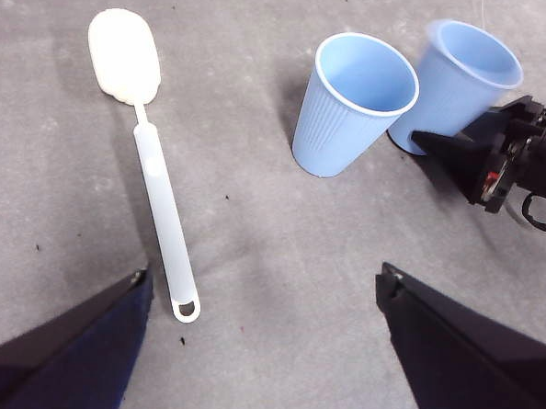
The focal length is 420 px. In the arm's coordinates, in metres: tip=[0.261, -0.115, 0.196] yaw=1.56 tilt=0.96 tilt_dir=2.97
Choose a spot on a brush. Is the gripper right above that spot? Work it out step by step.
Brush: at (156, 203)
Where the gripper would land: (205, 383)
Gap right in the image ≈ -0.049 m
Gap up in the image ≈ 0.123 m
Image right, in the arm's axes = (cos(yaw), sin(yaw)) = (cos(1.56), sin(1.56)) = (0.011, 1.000)
Image up, in the arm's axes = (-sin(yaw), cos(yaw)) = (-1.000, 0.011)
Move = gap right × image right + gap up × image up = -0.049 × (0.011, 1.000) + 0.123 × (-1.000, 0.011) = (-0.124, -0.048) m
Target = tip + move = (0.261, -0.115) + (-0.124, -0.048) = (0.137, -0.163) m
Length of the move = √((-0.124)² + (-0.048)²) = 0.133 m
Lined up (within 0.02 m)? 0.133 ≥ 0.02, so no
